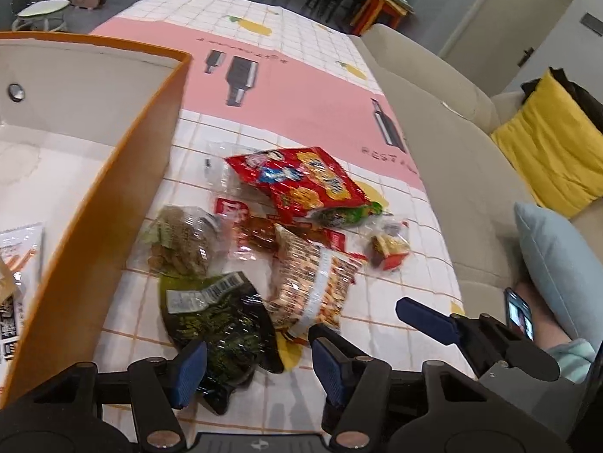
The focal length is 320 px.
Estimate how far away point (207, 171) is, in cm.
30.1
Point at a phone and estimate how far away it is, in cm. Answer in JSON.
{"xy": [517, 311], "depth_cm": 38.7}
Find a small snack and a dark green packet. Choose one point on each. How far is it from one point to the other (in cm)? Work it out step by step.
Small snack: at (314, 277), depth ≈ 21.5 cm
Dark green packet: at (222, 311), depth ≈ 20.9 cm
Gap across the image ≈ 6.4 cm
Depth gap = 21.5 - 20.9 = 0.6 cm
Distance = √(gap across the image² + depth gap²) = √(6.4² + 0.6²) = 6.4 cm
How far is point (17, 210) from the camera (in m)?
0.21
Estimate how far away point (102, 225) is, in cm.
14.0
